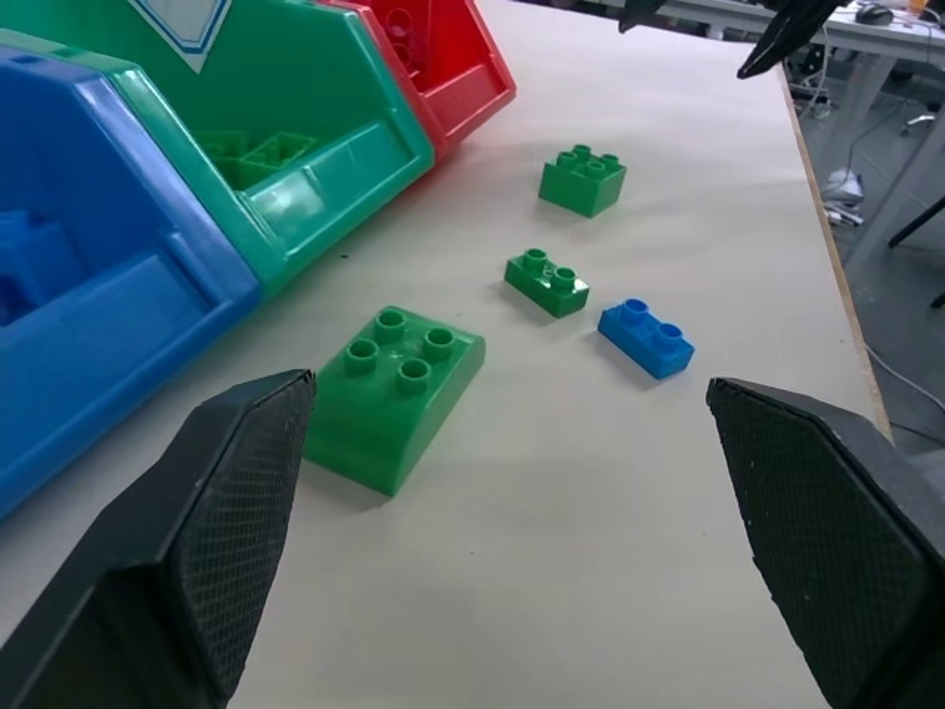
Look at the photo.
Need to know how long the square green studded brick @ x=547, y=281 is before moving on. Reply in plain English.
Probably 3 cm.
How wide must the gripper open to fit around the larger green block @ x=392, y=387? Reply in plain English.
It's about 3 cm across.
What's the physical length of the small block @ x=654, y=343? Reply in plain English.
It measures roughly 3 cm.
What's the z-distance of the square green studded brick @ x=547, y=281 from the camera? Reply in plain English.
Estimated at 22 cm.
